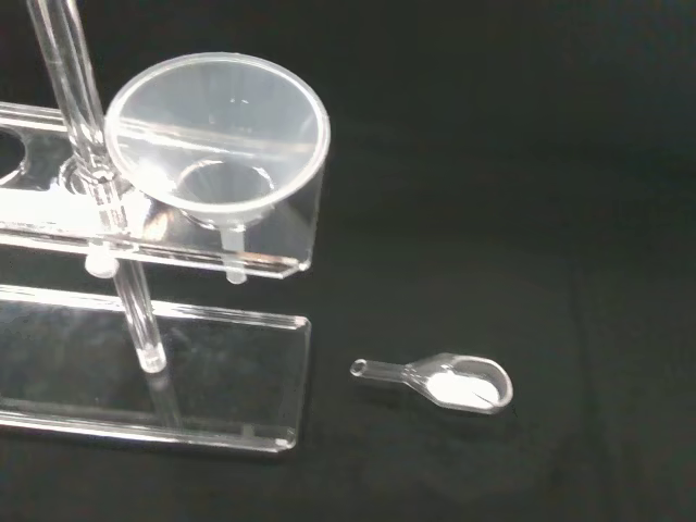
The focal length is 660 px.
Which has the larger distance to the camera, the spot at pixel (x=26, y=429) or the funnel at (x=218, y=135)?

spot at pixel (x=26, y=429)

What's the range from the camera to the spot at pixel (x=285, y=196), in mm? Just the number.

256

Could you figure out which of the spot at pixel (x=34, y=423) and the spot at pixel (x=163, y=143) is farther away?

spot at pixel (x=34, y=423)

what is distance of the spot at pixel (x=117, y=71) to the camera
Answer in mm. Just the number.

634

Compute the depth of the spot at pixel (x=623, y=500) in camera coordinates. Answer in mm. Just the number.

418

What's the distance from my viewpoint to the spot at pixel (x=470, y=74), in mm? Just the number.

671

